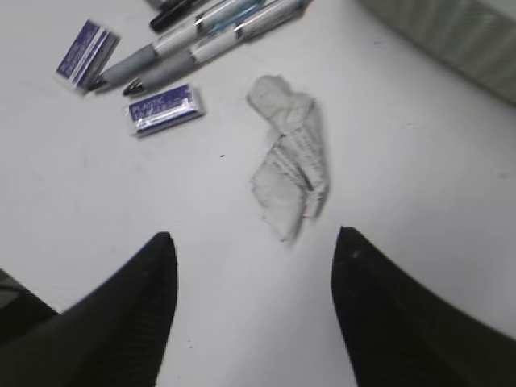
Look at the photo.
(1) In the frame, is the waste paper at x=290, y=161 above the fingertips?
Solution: yes
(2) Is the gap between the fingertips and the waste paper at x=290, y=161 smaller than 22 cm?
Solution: yes
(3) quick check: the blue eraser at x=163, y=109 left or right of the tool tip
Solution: left
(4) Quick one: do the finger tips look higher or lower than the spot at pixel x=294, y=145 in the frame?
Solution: lower
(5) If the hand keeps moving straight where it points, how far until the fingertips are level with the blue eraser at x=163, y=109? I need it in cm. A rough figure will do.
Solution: 15 cm
